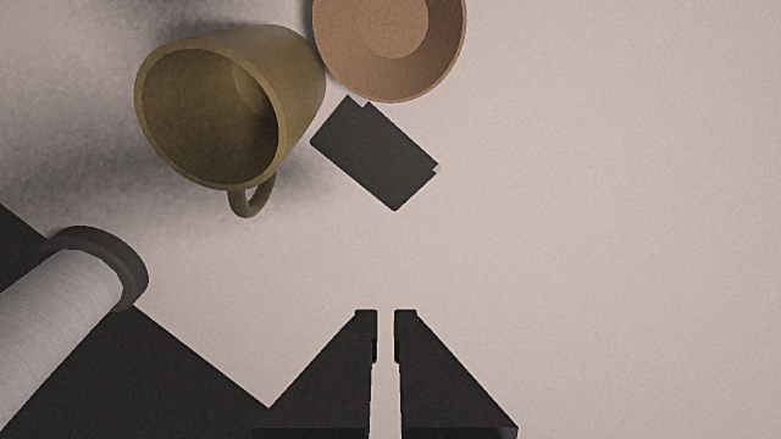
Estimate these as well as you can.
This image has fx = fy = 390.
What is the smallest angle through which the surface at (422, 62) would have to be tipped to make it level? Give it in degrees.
58°
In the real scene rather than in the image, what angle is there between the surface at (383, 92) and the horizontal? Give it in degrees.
59°
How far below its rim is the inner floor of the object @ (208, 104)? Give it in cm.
9 centimeters
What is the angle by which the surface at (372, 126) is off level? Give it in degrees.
0°
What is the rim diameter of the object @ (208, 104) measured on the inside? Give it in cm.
7 centimeters
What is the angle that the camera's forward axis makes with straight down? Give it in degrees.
32°
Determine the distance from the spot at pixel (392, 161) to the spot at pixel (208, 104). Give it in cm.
13 centimeters
